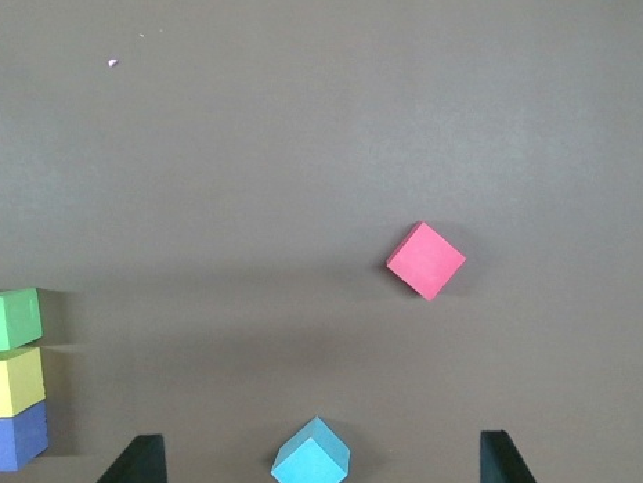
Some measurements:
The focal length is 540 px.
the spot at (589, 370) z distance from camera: 23.4 in.
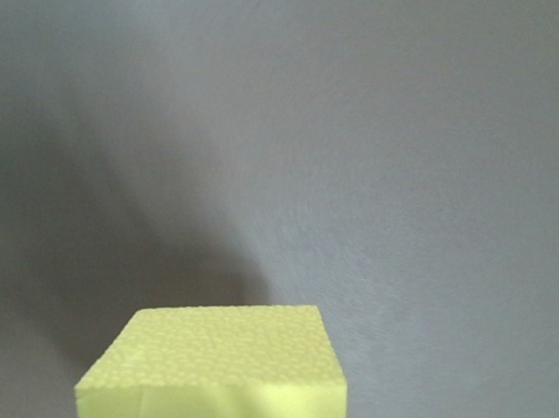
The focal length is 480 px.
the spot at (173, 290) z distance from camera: 7.9 in.
